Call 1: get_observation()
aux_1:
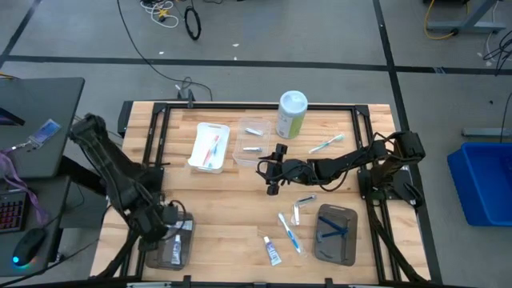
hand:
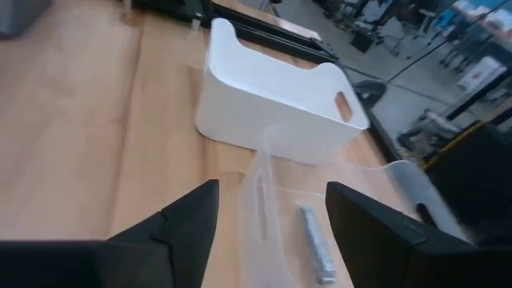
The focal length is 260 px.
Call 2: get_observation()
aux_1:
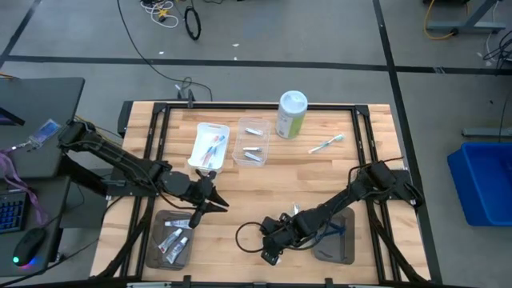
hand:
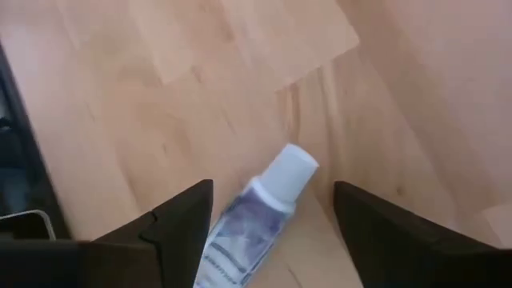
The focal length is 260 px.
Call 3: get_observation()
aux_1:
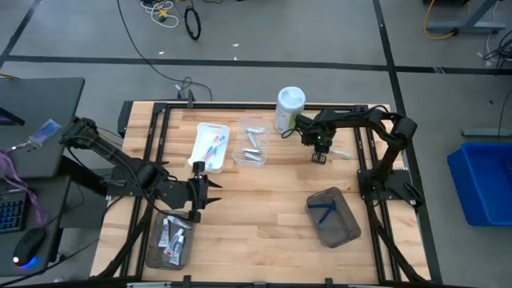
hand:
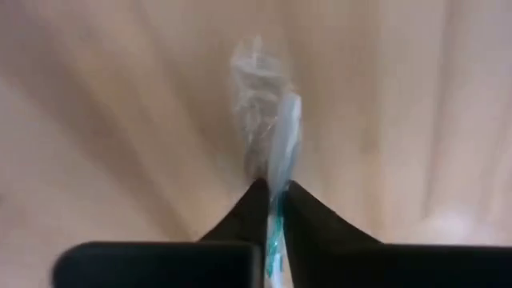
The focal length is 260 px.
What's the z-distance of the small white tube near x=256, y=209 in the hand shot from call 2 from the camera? Approx. 11 cm
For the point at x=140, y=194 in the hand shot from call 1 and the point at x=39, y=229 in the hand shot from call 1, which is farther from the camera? The point at x=140, y=194 in the hand shot from call 1
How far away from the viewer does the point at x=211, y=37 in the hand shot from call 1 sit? Approx. 28 cm
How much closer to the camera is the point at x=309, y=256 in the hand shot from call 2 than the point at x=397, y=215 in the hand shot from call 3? 2 cm
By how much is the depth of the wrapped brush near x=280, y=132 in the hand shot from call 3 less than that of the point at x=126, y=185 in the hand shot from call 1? 12 cm
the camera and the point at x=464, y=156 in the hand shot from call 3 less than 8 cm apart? No
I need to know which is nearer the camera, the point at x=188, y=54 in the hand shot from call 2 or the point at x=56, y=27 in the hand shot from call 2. The point at x=188, y=54 in the hand shot from call 2
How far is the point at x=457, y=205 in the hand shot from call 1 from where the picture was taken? Approx. 184 cm
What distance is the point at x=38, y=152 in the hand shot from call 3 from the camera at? Approx. 9 cm
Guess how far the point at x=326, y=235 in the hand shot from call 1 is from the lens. Approx. 28 cm
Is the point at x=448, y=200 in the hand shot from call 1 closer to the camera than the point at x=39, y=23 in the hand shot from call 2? No
